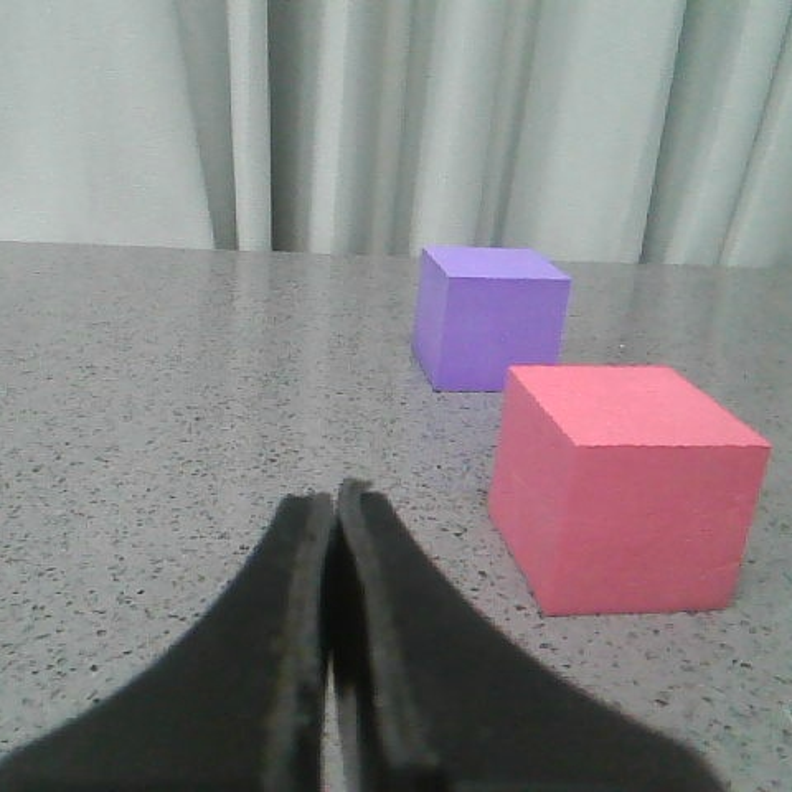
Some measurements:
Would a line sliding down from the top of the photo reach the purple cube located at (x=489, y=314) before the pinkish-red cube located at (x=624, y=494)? Yes.
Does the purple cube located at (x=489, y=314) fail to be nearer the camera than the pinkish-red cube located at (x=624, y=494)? Yes.
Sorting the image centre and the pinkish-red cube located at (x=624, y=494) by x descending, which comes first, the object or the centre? The object.
